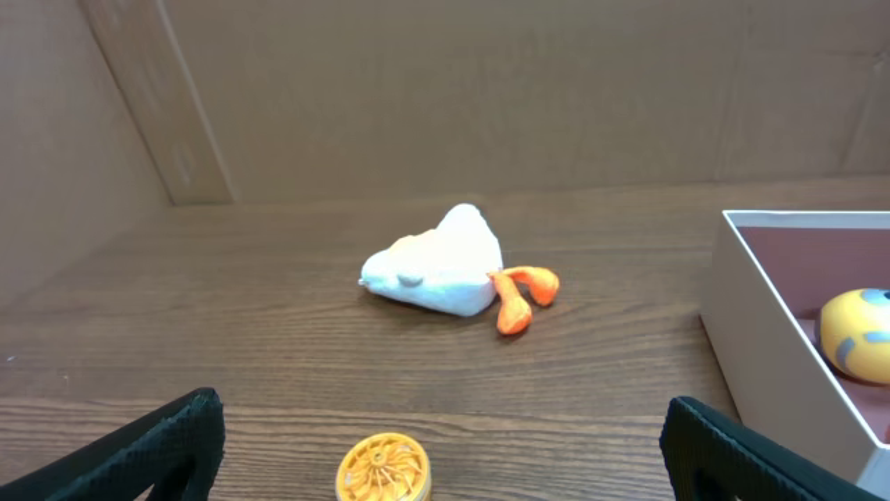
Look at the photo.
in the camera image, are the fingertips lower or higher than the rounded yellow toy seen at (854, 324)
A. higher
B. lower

B.

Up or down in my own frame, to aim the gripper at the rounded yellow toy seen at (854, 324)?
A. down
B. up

A.

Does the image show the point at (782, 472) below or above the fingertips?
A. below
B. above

A.

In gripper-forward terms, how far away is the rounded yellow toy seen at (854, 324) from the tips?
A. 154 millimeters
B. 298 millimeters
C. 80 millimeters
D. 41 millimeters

A.

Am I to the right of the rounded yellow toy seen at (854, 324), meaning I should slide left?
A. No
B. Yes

A.

